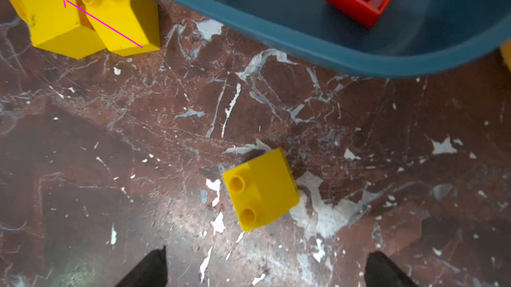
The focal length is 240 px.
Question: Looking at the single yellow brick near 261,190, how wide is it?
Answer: About 3.7 cm.

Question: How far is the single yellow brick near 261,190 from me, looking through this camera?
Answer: About 12.7 cm.

